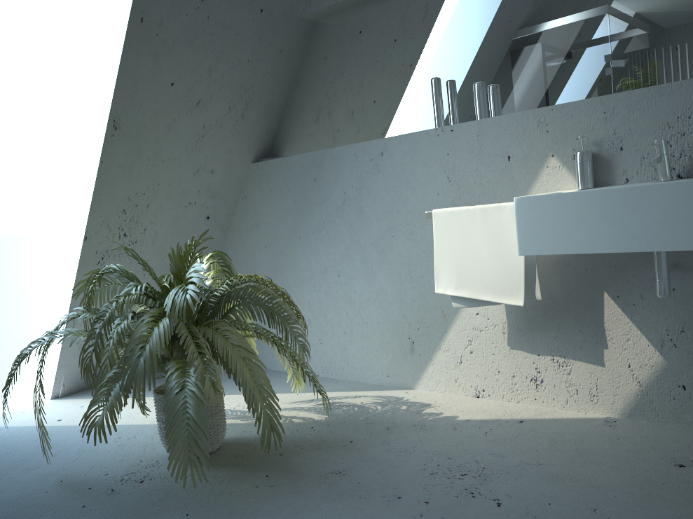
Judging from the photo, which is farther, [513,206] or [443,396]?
[443,396]

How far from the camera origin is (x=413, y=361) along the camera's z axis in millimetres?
3021

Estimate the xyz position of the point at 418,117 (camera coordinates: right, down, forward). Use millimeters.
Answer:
(343, -676, 2951)

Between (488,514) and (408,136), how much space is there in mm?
1686

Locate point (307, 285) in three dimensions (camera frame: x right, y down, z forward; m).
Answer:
(-0.22, 0.14, 3.42)

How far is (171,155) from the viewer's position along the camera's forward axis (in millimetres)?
3138

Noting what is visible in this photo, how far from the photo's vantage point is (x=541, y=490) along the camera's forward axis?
1.90 metres

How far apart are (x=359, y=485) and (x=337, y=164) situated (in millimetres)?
1651

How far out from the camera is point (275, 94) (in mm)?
3390

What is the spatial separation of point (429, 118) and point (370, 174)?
0.39 metres

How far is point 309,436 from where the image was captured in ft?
8.44

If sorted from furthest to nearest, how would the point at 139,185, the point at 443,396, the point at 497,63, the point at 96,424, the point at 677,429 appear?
1. the point at 139,185
2. the point at 443,396
3. the point at 497,63
4. the point at 677,429
5. the point at 96,424

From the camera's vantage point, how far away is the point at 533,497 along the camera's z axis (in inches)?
73.5

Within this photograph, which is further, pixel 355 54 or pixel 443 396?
pixel 355 54

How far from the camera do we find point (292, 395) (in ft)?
10.4

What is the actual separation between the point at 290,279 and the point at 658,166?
1992mm

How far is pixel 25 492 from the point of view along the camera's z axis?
2.31m

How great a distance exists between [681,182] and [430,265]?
125cm

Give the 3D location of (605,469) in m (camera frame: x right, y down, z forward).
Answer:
(0.83, 0.67, 2.00)

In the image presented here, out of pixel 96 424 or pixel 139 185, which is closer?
pixel 96 424

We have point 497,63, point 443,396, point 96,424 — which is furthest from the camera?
point 443,396

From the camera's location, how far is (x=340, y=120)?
327 centimetres

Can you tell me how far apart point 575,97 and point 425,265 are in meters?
0.96
